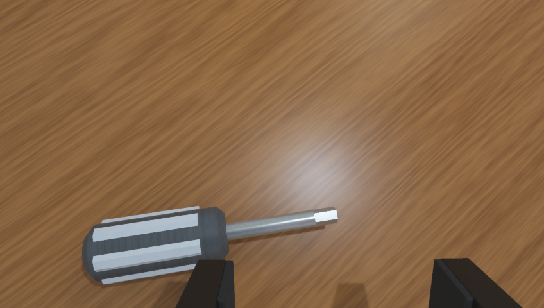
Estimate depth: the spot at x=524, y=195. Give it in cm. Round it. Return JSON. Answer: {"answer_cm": 17}
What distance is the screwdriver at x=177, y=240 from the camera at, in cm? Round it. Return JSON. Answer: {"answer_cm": 13}
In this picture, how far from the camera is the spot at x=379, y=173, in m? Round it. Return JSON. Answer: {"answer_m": 0.17}
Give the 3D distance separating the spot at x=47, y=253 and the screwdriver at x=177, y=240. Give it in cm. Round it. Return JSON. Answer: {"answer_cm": 6}
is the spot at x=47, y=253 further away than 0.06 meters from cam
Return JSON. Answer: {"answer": true}
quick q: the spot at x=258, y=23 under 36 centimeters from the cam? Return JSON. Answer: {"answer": true}
